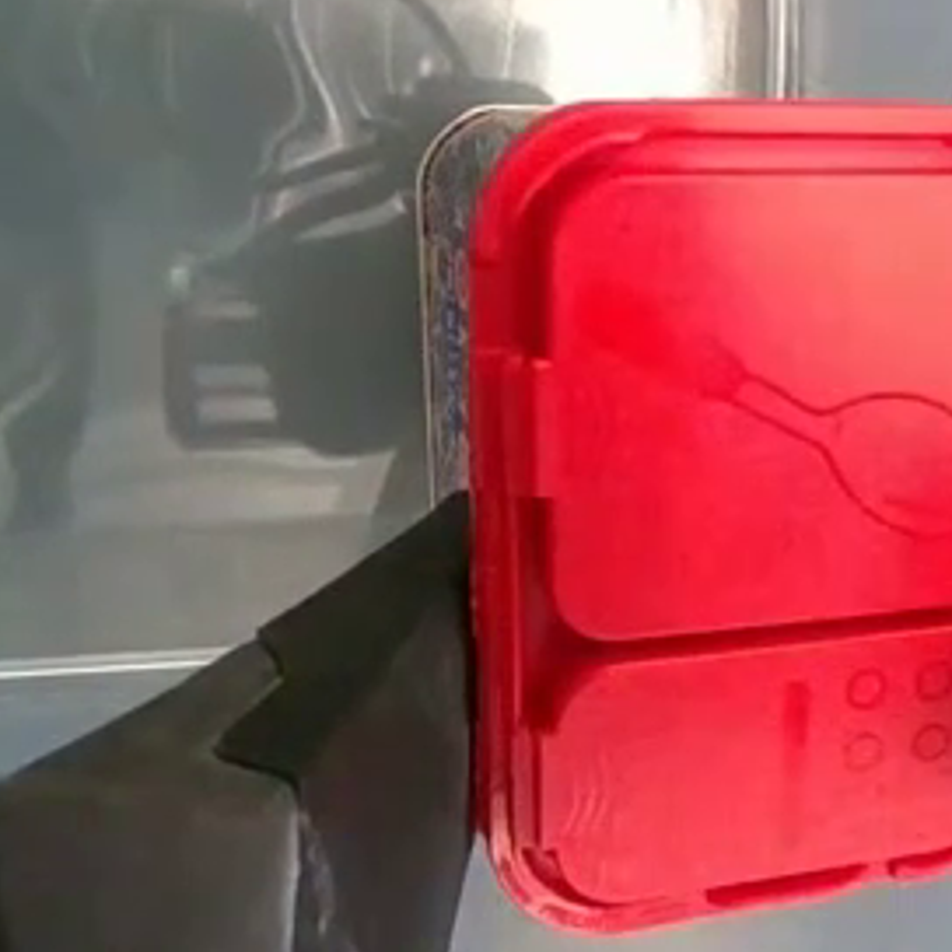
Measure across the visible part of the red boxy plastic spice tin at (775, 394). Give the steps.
Actual size ≈ 6.3 cm
Edge pixels: (775, 103), (775, 901)
Apparent size = 901 - 103 = 798 px
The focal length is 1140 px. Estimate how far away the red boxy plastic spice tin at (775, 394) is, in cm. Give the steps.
Depth = focal length * actual size / apparent size = 1140 * 6.3 / 798 = 9.0 cm
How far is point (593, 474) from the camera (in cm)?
8.2
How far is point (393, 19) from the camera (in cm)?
16.3
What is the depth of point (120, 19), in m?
0.16
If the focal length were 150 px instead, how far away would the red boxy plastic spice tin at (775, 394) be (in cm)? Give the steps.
Depth = focal length * actual size / apparent size = 150 * 6.3 / 798 = 1.2 cm
